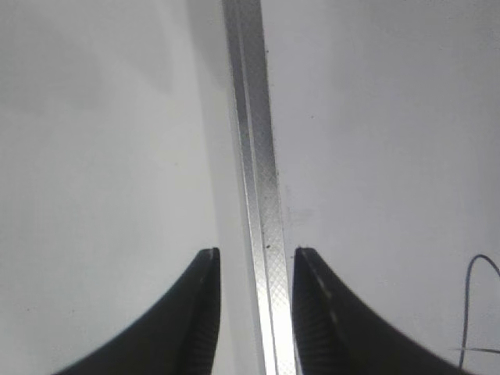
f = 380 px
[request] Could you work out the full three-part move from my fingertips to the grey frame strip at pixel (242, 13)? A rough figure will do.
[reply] Estimate: 1 cm left, 8 cm up and 10 cm forward.
